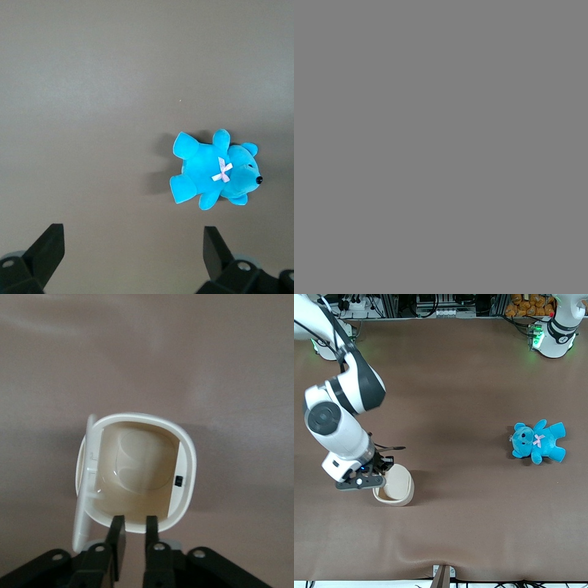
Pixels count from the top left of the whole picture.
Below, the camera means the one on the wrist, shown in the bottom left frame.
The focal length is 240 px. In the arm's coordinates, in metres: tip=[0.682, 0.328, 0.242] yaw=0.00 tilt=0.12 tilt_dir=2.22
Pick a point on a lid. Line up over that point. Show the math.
Lid: pixel (83, 505)
Where the gripper would land: (157, 470)
Gap right in the image ~ -0.077 m
Gap up in the image ~ -0.022 m
Image right, in the arm's axes = (cos(yaw), sin(yaw)) = (cos(0.00), sin(0.00)) = (1.000, 0.000)
Image up, in the arm's axes = (-sin(yaw), cos(yaw)) = (0.000, 1.000)
Move = gap right * image right + gap up * image up = -0.077 * (1.000, 0.000) + (-0.022) * (0.000, 1.000) = (-0.077, -0.022) m
New position = tip + move = (0.682, 0.328) + (-0.077, -0.022) = (0.605, 0.306) m
Length of the move = sqrt((-0.077)**2 + (-0.022)**2) = 0.080 m
Already lined up (within 0.02 m)? 0.080 >= 0.02, so no
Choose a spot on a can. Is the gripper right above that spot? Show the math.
Can: pixel (188, 477)
Where the gripper would land: (157, 470)
Gap right in the image ~ 0.042 m
Gap up in the image ~ 0.009 m, ignoring height (the point only appears below the landing spot because of the viewpoint)
Image right, in the arm's axes = (cos(yaw), sin(yaw)) = (cos(0.00), sin(0.00)) = (1.000, 0.000)
Image up, in the arm's axes = (-sin(yaw), cos(yaw)) = (0.000, 1.000)
Move = gap right * image right + gap up * image up = 0.042 * (1.000, 0.000) + 0.009 * (0.000, 1.000) = (0.042, 0.009) m
New position = tip + move = (0.682, 0.328) + (0.042, 0.009) = (0.724, 0.337) m
Length of the move = sqrt(0.042**2 + 0.009**2) = 0.043 m
Lined up (within 0.02 m)? 0.043 >= 0.02, so no
